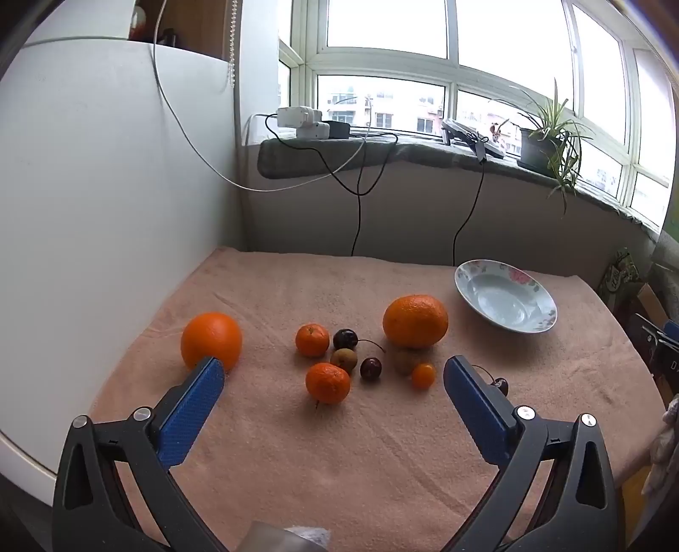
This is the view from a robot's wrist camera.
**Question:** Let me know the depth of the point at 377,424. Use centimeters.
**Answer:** 20.8 cm

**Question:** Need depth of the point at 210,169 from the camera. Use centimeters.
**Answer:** 41.6 cm

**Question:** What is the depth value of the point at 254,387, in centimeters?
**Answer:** 23.9 cm

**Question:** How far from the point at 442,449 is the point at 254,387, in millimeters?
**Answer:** 191 mm

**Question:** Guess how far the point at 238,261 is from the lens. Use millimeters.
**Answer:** 442 mm

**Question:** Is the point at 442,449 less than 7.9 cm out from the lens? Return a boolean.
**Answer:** false

